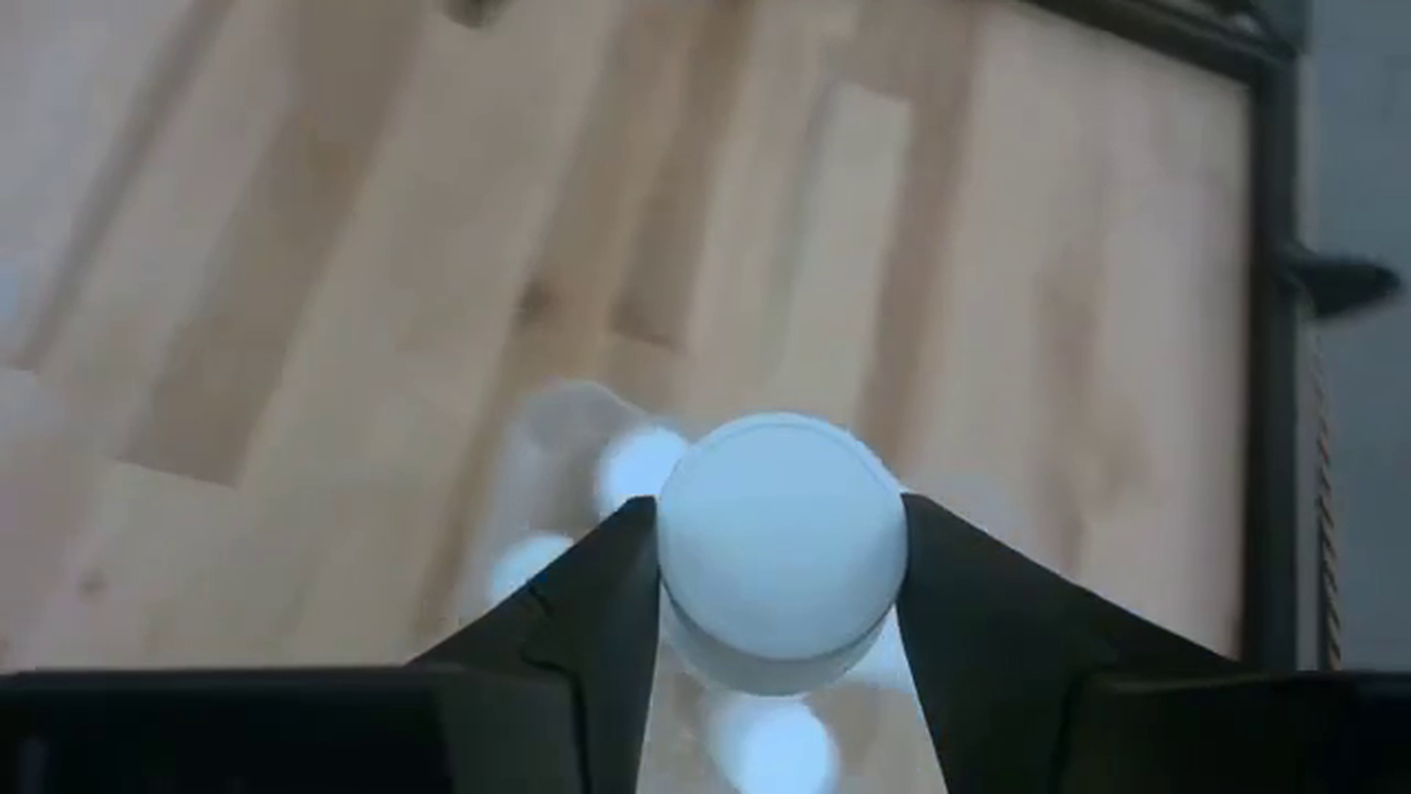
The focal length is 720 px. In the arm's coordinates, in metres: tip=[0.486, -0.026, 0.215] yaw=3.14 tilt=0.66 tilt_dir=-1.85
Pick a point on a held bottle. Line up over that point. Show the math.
Held bottle: pixel (781, 548)
Spot straight below the gripper: (775, 524)
Offset right in the image ≈ -0.003 m
Offset up in the image ≈ -0.004 m
Image right, in the arm's axes = (cos(yaw), sin(yaw)) = (cos(3.14), sin(3.14)) = (-1.000, 0.002)
Image up, in the arm's axes = (-sin(yaw), cos(yaw)) = (-0.002, -1.000)
Move = offset right · image right + offset up · image up = -0.003 · (-1.000, 0.002) + (-0.004) · (-0.002, -1.000) = (0.003, 0.004) m
Goal = tip + move = (0.486, -0.026) + (0.003, 0.004) = (0.489, -0.022) m
Distance to move = √(0.003² + 0.004²) = 0.005 m
Lined up to begin with (within 0.02 m)? 0.005 < 0.02, so yes
